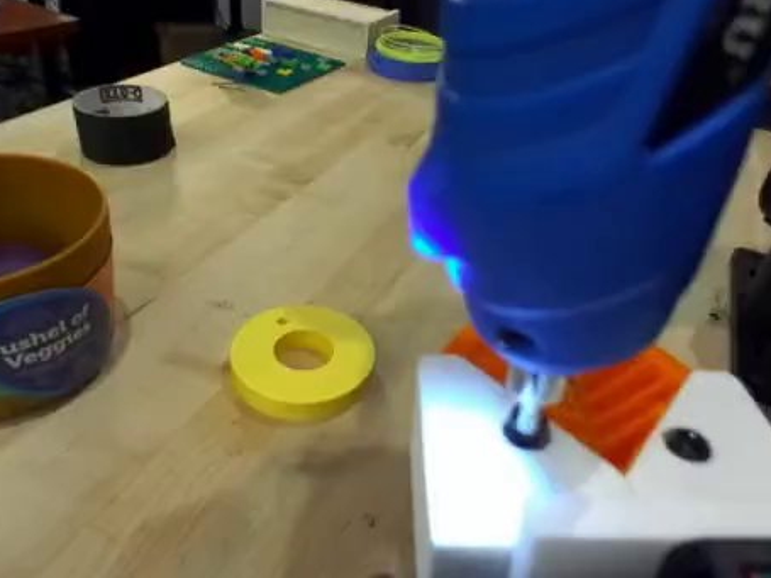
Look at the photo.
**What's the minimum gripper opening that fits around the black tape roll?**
3.2in

